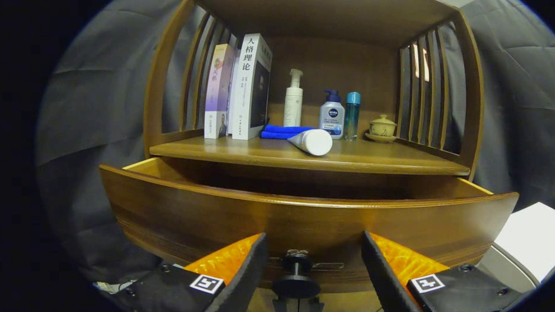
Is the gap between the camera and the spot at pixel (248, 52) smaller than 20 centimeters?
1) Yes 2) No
2
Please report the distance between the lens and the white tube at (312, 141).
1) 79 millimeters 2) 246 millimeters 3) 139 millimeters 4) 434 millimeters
2
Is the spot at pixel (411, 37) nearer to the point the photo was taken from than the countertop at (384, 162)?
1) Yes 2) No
2
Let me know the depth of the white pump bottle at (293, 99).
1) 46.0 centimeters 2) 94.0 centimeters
1
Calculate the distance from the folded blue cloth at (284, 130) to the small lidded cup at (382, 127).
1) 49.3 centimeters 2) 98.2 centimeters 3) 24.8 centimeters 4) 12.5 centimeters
3
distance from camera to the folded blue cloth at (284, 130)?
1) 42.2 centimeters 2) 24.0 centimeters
1
